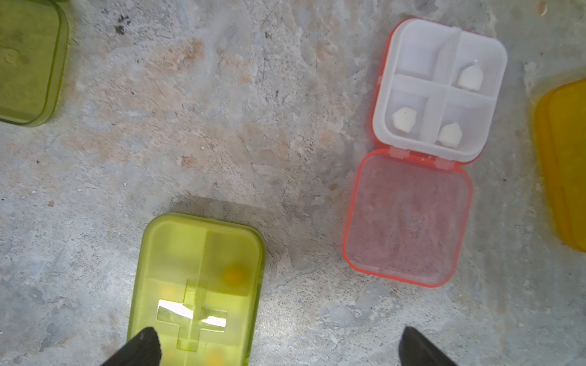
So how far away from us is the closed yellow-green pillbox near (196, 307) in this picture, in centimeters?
13.2 cm
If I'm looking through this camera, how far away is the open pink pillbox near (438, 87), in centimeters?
15.8 cm
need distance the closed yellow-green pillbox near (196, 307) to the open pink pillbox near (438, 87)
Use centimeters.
18.4 cm
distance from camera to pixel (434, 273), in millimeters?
169 mm
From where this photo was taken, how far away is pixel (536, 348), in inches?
7.0 in
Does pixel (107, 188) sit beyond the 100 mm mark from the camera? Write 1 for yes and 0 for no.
1
